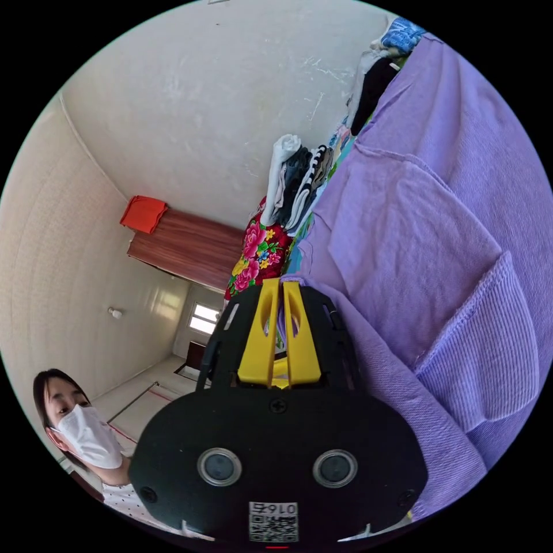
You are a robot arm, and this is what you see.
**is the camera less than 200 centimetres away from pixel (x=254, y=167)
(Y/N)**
Y

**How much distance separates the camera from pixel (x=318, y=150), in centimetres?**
65.5 centimetres

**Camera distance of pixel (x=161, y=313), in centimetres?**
353.0 centimetres

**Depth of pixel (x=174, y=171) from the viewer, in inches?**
43.8 inches

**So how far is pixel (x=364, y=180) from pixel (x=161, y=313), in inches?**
185.3 inches

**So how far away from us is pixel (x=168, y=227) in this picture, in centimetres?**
167.6 centimetres

